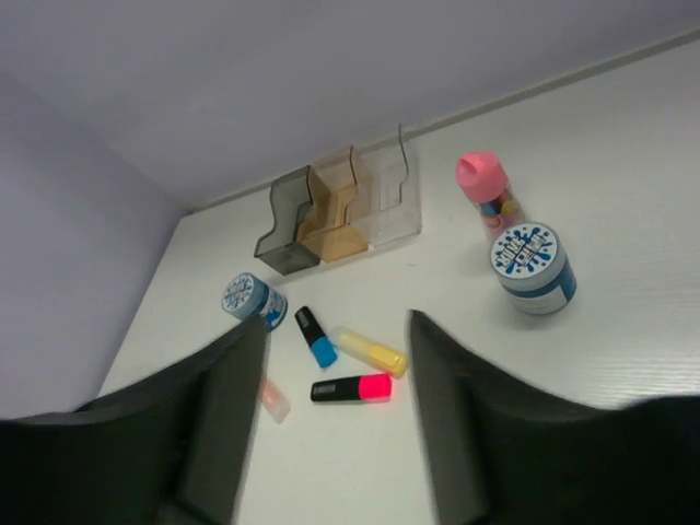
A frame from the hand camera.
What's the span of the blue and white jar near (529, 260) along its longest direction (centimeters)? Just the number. 8.8
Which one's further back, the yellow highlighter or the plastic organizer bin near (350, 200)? plastic organizer bin
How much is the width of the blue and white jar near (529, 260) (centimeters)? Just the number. 6.1
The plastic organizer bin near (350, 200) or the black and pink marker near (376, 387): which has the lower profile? black and pink marker
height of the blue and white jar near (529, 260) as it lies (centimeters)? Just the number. 7.0
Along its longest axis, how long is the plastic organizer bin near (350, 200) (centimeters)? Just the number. 26.0
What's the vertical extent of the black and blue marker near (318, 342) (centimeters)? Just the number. 1.5
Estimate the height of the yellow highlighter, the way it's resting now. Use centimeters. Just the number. 1.6
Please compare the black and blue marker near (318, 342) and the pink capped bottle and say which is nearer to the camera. pink capped bottle
